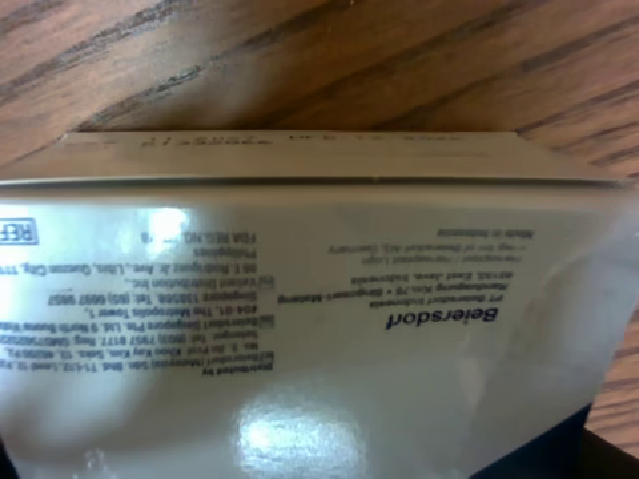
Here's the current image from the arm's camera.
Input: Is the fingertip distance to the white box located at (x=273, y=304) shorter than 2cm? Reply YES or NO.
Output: NO
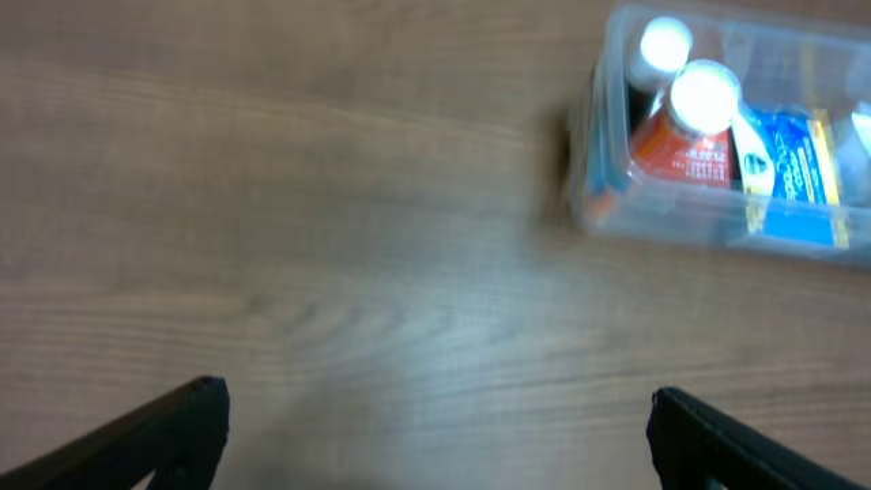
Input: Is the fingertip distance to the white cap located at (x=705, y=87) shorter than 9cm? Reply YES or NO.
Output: NO
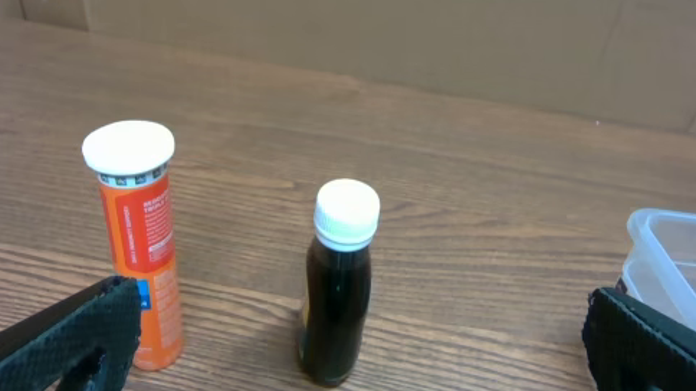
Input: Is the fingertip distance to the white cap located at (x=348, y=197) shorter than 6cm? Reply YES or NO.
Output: NO
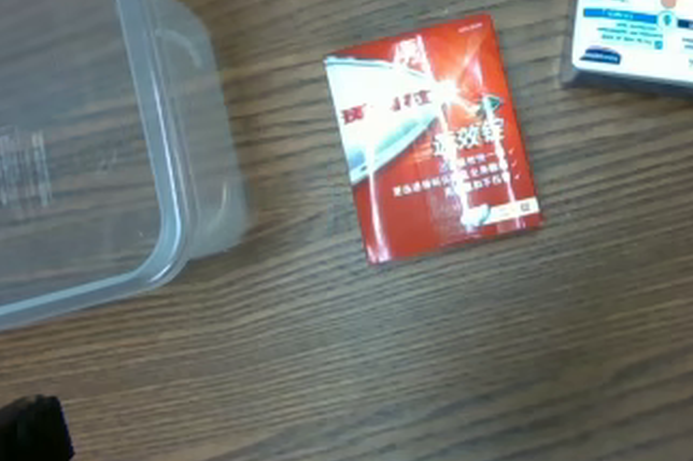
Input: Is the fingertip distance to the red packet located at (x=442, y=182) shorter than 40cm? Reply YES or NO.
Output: YES
